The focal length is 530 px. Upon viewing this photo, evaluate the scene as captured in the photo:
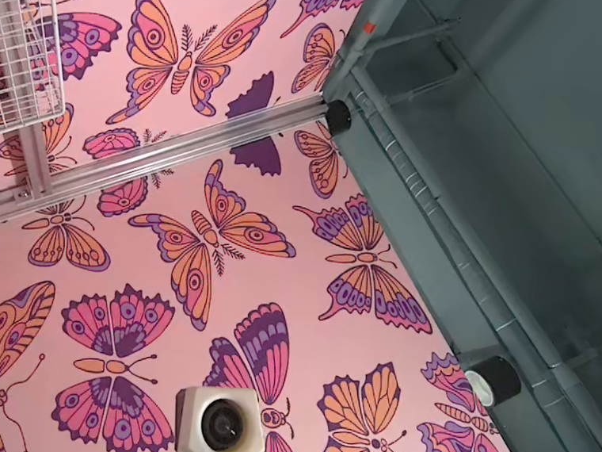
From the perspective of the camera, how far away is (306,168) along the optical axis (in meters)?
0.971

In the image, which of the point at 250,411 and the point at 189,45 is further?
the point at 189,45

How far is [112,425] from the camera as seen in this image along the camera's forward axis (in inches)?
27.77

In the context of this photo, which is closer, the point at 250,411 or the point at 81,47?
the point at 250,411

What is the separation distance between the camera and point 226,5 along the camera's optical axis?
68.9 centimetres

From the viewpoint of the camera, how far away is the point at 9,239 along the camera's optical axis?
0.750 m

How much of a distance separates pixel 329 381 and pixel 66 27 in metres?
0.587

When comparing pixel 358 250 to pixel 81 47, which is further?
pixel 358 250

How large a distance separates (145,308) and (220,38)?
38.7 centimetres

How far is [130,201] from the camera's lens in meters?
0.843

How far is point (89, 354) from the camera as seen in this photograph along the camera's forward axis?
0.729 metres

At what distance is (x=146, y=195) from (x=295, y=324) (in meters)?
0.308

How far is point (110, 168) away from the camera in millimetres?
829

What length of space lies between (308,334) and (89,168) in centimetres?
42.4

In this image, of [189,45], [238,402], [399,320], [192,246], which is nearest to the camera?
[238,402]

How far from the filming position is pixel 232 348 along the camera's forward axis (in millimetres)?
801

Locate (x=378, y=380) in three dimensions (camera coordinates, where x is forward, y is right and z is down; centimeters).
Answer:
(85.4, 10.1, 21.3)

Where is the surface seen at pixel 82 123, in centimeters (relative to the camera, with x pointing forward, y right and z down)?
(72.3, -31.9, -14.1)

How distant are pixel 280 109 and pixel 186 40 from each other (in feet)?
1.010

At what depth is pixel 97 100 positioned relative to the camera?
0.703 meters

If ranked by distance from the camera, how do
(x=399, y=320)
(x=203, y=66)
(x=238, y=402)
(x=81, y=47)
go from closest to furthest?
(x=238, y=402) < (x=81, y=47) < (x=203, y=66) < (x=399, y=320)

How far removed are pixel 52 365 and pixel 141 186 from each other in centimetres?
30.5

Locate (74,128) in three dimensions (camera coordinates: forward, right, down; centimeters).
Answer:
(72.2, -33.1, -13.4)
